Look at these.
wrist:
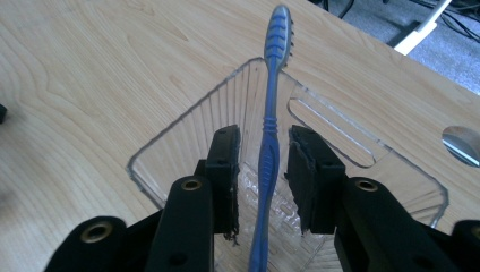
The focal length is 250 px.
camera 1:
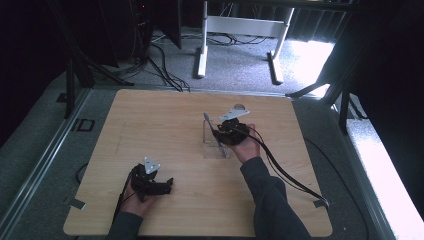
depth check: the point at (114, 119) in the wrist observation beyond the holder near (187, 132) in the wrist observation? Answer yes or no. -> Yes.
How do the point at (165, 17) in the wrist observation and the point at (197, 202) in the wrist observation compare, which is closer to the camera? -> The point at (197, 202) in the wrist observation.
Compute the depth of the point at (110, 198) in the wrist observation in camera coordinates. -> 0.20 m.
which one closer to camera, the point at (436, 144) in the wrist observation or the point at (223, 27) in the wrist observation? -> The point at (436, 144) in the wrist observation.
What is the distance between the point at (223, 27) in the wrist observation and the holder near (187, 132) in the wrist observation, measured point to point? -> 0.24 m.
